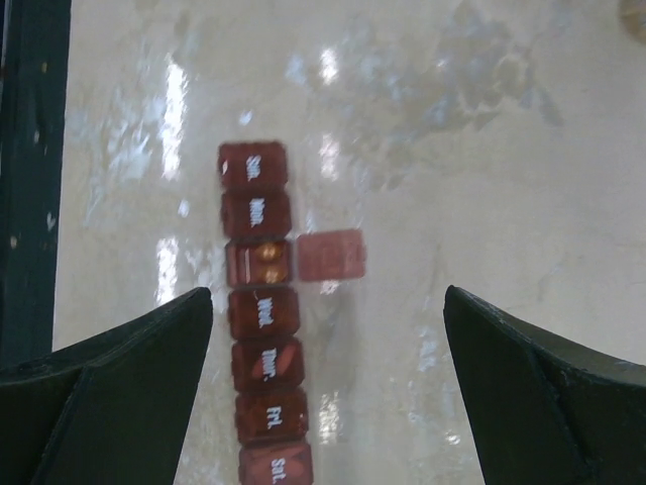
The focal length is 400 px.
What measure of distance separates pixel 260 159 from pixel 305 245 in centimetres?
5.6

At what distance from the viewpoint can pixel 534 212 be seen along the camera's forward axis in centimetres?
28.2

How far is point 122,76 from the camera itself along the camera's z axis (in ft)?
0.808

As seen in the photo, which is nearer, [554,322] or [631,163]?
[554,322]

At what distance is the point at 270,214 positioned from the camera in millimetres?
229

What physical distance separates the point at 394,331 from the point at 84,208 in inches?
8.07

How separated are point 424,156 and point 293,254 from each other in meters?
0.113

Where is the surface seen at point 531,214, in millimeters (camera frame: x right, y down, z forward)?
(143, -24, 281)

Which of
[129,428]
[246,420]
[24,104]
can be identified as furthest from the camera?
[24,104]

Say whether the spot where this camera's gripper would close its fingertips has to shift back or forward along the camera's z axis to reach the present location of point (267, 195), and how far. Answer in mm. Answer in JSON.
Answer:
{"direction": "forward", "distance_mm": 80}

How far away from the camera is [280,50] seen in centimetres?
26.4

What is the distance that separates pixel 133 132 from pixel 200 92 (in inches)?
1.91

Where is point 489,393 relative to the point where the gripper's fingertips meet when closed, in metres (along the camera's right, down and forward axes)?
(0.044, 0.021, -0.043)

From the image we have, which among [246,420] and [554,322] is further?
[554,322]

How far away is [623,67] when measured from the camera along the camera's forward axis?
307 mm

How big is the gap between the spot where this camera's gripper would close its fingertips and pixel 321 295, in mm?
104

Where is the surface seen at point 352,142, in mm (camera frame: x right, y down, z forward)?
(15, -71, 266)

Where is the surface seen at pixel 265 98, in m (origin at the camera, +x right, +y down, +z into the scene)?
(-0.043, -0.098, 0.259)

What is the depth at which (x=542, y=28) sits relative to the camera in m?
0.298

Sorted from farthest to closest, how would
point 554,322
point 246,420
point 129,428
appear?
point 554,322 → point 246,420 → point 129,428

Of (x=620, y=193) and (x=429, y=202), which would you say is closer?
(x=429, y=202)

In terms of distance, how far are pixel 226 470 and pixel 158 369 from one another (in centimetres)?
16.5

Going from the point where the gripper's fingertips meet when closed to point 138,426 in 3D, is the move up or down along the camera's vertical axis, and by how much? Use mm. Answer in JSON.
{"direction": "down", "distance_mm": 24}

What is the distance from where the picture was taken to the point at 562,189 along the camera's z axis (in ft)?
0.943

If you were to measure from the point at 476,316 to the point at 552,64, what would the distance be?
0.271 meters

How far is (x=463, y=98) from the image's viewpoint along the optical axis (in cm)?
28.2

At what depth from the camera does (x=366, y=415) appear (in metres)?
0.249
